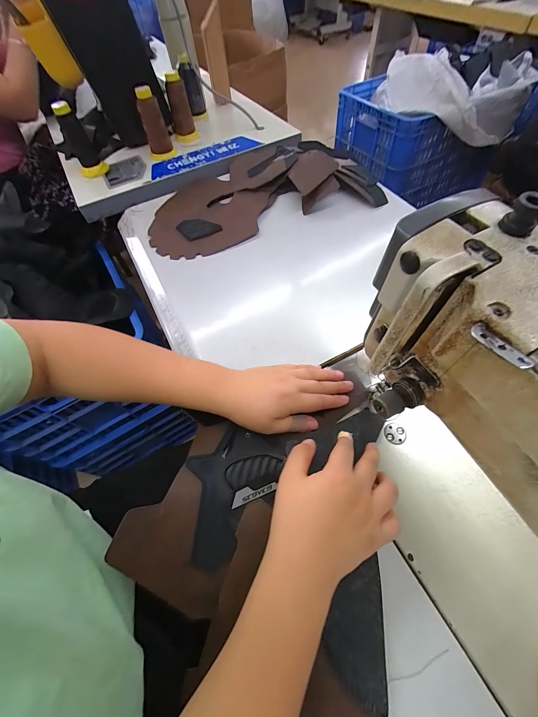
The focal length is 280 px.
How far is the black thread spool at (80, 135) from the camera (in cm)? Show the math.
Opposite edges: (52, 103), (99, 176)
Actual size ≈ 17.8 cm
Size in the image = √((99 − 52)² + (176 − 103)²) = 87 px
Distance = focal length × actual size / size in the image = 280 × 17.8 / 87 = 57.3 cm
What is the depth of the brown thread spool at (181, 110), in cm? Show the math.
Opposite edges: (171, 71), (187, 141)
Actual size ≈ 16.7 cm
Size in the image = √((187 − 171)² + (141 − 71)²) = 72 px
Distance = focal length × actual size / size in the image = 280 × 16.7 / 72 = 64.9 cm
